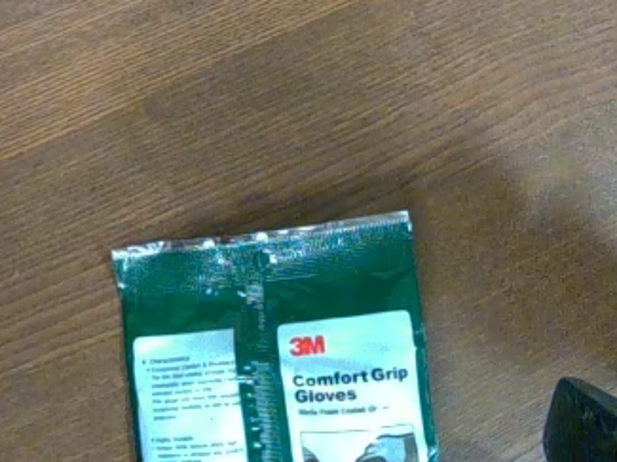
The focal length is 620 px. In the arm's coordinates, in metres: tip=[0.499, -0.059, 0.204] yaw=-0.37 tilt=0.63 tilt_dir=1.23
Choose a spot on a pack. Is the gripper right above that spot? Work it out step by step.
Pack: at (276, 337)
Going straight down, the gripper lands at: (251, 345)
Offset right in the image ≈ 0.011 m
Offset up in the image ≈ 0.003 m
Image right, in the arm's axes = (cos(yaw), sin(yaw)) = (cos(-0.37), sin(-0.37)) = (0.932, -0.362)
Image up, in the arm's axes = (-sin(yaw), cos(yaw)) = (0.362, 0.932)
Move = offset right × image right + offset up × image up = 0.011 × (0.932, -0.362) + 0.003 × (0.362, 0.932) = (0.011, -0.001) m
Target = tip + move = (0.499, -0.059) + (0.011, -0.001) = (0.510, -0.060) m
Length of the move = √(0.011² + (-0.001)²) = 0.011 m
Lined up (within 0.02 m)? 0.011 < 0.02, so yes
